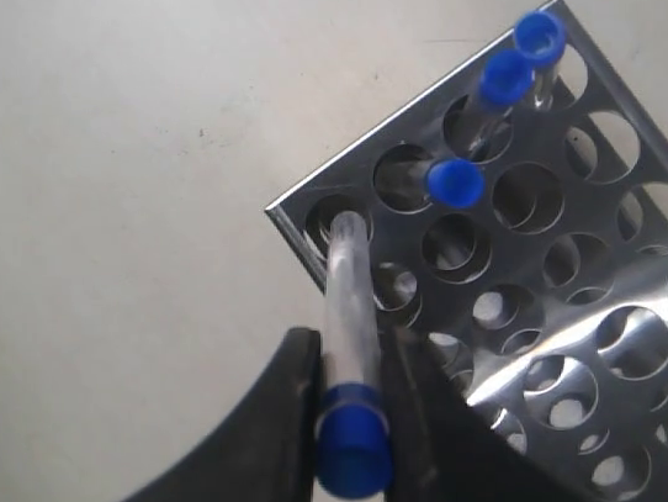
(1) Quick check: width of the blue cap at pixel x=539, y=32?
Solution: 0.012 meters, roughly.
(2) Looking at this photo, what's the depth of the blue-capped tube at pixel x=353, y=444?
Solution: The camera is 0.087 meters from the blue-capped tube at pixel x=353, y=444.
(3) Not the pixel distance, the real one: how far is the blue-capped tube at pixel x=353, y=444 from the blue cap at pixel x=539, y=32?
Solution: Just about 0.109 meters.
